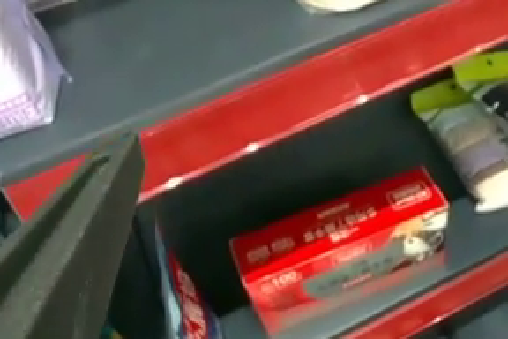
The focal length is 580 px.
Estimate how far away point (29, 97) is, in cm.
33.3
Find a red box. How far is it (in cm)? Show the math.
Pixel: (346, 244)
Edges: (247, 287), (446, 201)
Size in the image = √((446 - 247)² + (287 - 201)²) = 217 px
Real size ≈ 22.8 cm
Depth = focal length · real size / size in the image = 580 · 22.8 / 217 = 60.9 cm
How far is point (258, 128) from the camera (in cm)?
36.0
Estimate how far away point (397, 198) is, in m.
0.62
